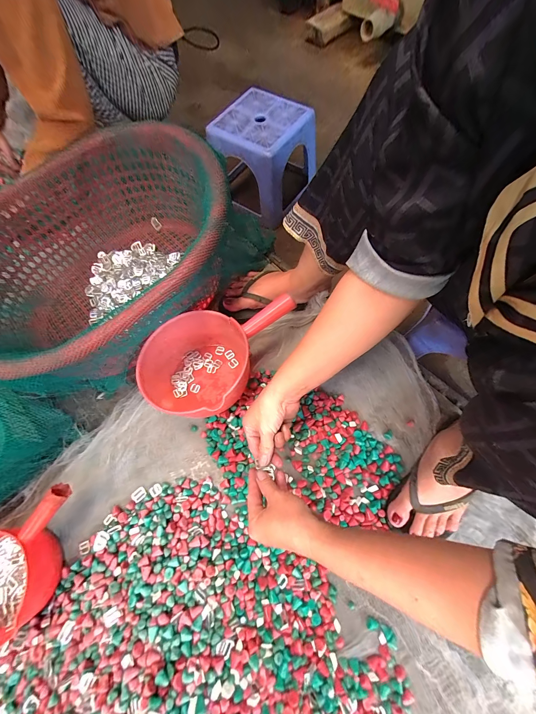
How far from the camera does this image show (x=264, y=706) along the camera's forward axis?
0.351m

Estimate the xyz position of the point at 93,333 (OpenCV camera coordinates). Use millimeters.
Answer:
(-243, -33, 388)

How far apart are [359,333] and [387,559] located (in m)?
0.225

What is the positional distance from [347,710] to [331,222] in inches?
25.56

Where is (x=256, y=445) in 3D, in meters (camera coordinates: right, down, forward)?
(-0.017, 0.130, 0.411)

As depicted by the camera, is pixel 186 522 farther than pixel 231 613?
Yes

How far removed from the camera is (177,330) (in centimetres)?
51.2

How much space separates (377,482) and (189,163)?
64.8cm

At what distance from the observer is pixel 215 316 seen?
496mm

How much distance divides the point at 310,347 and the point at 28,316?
0.591 meters

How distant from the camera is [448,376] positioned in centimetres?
66.3

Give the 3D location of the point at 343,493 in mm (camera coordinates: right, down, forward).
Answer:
(128, 231, 472)

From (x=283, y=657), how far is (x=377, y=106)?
0.654m

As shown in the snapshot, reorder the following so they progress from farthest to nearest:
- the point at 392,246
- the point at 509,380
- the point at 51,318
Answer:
the point at 51,318 > the point at 392,246 > the point at 509,380

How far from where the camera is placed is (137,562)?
1.378 ft

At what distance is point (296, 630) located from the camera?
401mm

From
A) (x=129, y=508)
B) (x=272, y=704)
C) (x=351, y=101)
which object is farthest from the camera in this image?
(x=351, y=101)

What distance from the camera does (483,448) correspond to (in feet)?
0.755

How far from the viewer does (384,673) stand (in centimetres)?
38.8

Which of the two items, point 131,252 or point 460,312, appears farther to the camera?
point 131,252

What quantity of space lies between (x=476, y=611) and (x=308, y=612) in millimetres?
300

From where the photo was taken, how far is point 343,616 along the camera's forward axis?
1.387 feet

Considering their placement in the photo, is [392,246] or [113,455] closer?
[392,246]
